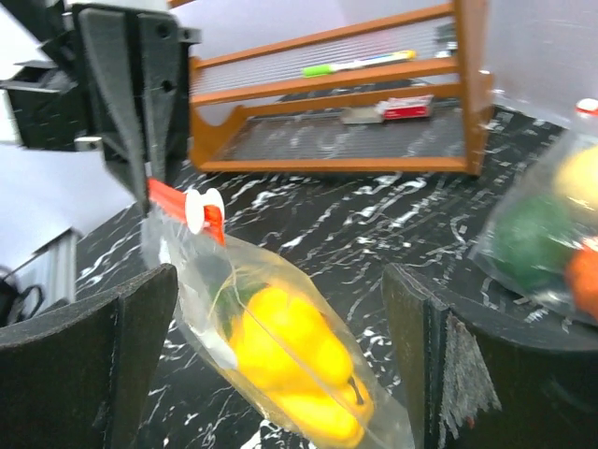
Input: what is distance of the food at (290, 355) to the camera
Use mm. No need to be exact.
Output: Approx. 252 millimeters.
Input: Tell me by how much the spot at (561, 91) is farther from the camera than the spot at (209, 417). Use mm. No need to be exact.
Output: Approx. 61 millimeters.
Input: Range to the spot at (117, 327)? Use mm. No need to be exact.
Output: Approx. 95 millimeters.
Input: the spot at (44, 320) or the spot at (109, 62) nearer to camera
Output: The spot at (44, 320).
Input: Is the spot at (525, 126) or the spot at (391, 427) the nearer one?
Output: The spot at (391, 427).
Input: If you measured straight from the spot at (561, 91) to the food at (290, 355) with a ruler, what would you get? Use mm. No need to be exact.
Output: Approx. 466 millimeters.
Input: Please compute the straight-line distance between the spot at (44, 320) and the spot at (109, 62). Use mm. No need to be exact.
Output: Approx. 184 millimeters.
